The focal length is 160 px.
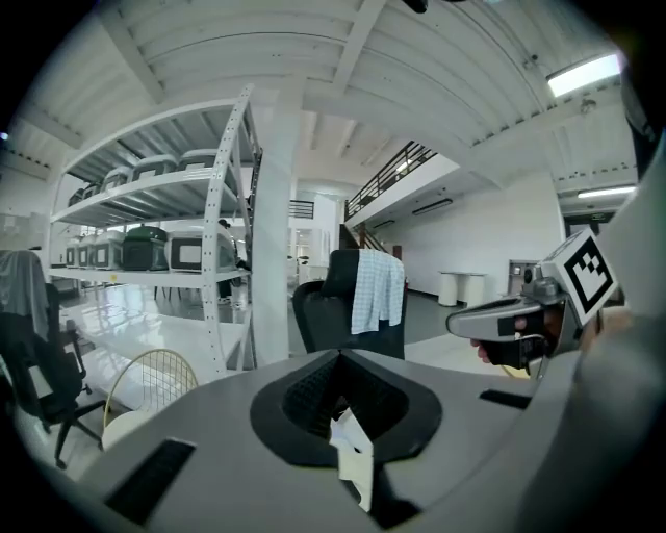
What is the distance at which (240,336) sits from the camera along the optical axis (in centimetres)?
84.1

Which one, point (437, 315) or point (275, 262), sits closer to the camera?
point (275, 262)

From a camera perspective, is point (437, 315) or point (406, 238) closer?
point (437, 315)

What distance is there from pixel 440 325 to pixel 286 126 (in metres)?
2.724

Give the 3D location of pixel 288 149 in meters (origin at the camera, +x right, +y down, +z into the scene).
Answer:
(-0.320, -0.839, 0.915)

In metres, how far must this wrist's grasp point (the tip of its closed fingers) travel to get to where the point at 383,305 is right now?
0.516

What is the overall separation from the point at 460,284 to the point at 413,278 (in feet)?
4.620

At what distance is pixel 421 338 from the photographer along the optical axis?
151.9 centimetres

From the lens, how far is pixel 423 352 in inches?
55.62

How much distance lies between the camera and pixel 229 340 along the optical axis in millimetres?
770

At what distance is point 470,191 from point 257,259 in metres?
3.831

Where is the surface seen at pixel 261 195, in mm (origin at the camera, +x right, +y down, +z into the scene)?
(-464, -477, 894)

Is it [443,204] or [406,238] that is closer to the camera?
[443,204]

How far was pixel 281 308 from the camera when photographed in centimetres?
99.3

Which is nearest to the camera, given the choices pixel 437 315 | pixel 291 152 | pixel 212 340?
pixel 212 340

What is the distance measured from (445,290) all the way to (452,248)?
959 mm

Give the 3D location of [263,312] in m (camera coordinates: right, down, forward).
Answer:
(-0.461, 0.278, 0.954)

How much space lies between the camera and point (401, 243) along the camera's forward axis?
14.848ft

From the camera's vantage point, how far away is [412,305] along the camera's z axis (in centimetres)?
288.6

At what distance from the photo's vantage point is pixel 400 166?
3.176 metres

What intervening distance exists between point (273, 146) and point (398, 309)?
124.8cm

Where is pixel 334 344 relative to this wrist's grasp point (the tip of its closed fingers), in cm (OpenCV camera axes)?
(-0.9, 21.4, 42.8)

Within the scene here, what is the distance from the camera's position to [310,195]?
599.5 cm

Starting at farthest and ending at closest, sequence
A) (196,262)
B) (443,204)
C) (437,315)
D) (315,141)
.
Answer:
(315,141), (443,204), (437,315), (196,262)

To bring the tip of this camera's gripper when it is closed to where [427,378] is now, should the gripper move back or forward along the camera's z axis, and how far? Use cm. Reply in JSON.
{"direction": "back", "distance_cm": 5.2}

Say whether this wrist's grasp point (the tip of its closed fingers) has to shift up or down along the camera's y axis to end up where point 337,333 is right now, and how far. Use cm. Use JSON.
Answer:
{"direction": "down", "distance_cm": 17.8}

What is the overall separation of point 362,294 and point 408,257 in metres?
4.256
